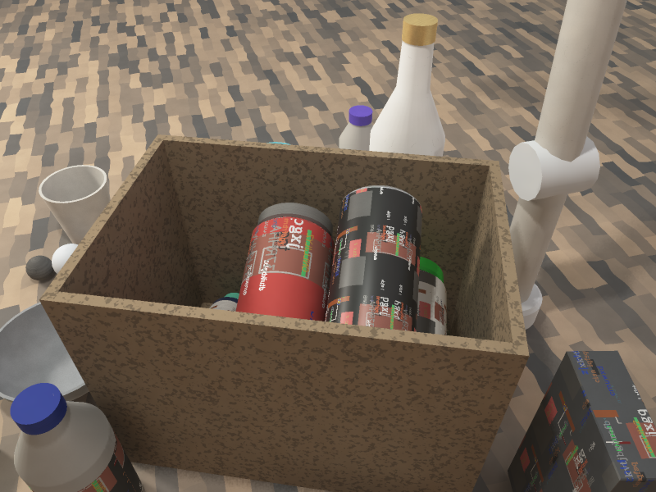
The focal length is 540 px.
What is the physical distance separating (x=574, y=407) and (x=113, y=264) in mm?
342

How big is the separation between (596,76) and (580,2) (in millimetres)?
58

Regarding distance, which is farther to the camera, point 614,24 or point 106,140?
point 106,140

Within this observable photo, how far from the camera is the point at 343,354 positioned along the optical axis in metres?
0.331

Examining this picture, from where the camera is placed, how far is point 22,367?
550 mm

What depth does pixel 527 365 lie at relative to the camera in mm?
563

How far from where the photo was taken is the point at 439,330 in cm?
42.8

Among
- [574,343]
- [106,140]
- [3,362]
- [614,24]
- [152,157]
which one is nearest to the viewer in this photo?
[614,24]

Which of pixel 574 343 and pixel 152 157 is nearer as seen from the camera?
pixel 152 157

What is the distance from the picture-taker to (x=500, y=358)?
312mm

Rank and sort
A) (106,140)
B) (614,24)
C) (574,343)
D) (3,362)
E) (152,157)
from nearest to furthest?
(614,24) < (152,157) < (3,362) < (574,343) < (106,140)

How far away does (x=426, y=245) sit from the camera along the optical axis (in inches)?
20.31

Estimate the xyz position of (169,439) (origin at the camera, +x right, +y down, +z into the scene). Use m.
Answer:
(-0.131, 0.160, 0.445)

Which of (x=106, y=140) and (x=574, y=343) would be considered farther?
(x=106, y=140)

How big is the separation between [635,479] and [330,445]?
20.5 cm

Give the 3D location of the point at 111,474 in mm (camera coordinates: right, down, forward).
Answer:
(-157, 166, 390)

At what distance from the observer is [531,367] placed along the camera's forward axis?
0.561 meters

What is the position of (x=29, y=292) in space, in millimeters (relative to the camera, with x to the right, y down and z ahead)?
(-356, 55, 641)

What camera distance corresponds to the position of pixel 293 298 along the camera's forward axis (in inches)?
15.90

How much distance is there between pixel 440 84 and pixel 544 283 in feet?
1.723

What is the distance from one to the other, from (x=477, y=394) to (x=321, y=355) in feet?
0.335

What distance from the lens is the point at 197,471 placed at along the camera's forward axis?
480 millimetres

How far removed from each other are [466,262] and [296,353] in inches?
9.56
